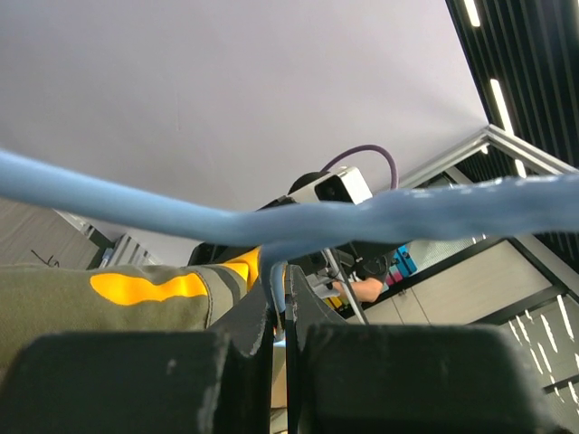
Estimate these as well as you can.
As far as I can tell, the surface at <29, 123> is 773 millimetres from the camera.
Looking through the camera, the surface at <415, 49> is about 765 millimetres away.
Of the surface at <440, 300> and the surface at <147, 24>, the shallower in depth is the surface at <147, 24>.
